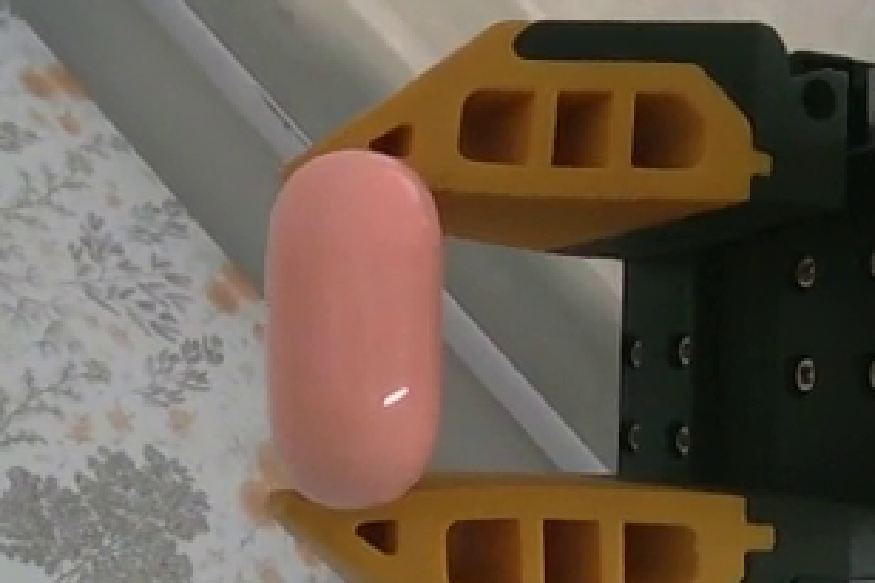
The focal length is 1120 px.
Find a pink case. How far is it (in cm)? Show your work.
Position in the image: (353, 231)
Edges: (353, 152), (353, 507)
Apparent size = 507 - 152 = 355 px
True size ≈ 4.3 cm
Distance from the camera = focal length * true size / apparent size = 1120 * 4.3 / 355 = 13.6 cm
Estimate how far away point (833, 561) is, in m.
0.153
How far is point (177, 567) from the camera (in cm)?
57.0
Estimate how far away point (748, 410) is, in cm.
18.5
